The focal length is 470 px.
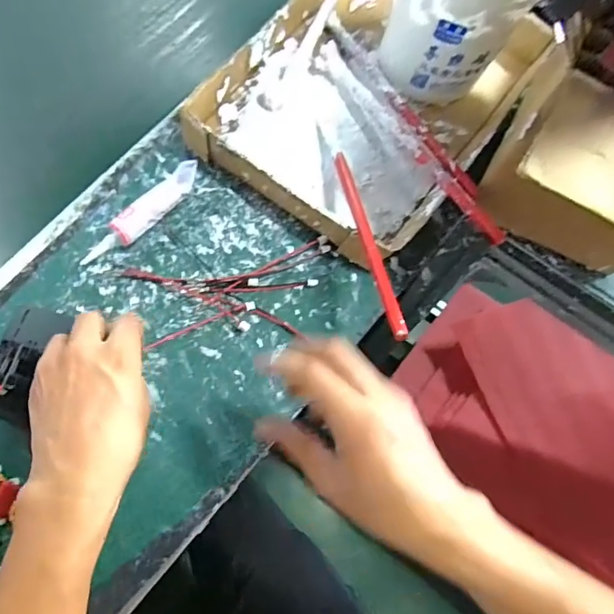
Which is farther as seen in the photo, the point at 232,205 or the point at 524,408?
the point at 524,408

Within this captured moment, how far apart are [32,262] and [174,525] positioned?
0.270 meters

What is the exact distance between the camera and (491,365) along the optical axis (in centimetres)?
92.9

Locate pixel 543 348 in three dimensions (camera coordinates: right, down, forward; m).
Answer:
(0.389, 0.082, 0.899)

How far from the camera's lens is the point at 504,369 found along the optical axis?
0.911 metres

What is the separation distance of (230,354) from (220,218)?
5.31 inches

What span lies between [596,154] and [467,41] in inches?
7.40

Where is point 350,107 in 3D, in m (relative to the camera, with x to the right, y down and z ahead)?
(0.034, -0.192, 0.534)

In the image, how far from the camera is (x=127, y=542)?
323mm

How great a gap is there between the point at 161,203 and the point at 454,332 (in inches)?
28.58

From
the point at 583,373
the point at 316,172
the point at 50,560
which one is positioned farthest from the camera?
the point at 583,373

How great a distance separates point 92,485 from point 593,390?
84.1cm

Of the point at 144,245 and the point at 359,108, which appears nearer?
the point at 144,245

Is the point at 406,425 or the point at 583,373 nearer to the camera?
the point at 406,425

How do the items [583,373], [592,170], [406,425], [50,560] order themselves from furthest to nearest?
[583,373], [592,170], [406,425], [50,560]

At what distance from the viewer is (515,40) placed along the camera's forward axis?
60.4cm

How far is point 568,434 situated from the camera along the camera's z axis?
2.801 ft

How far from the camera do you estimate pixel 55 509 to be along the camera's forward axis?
0.223 meters

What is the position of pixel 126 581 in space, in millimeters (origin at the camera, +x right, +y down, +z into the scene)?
(-136, 209, 312)

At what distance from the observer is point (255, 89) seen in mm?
522

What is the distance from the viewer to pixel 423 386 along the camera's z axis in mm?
947

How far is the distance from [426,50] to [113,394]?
0.425 metres

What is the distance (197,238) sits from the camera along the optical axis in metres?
0.444
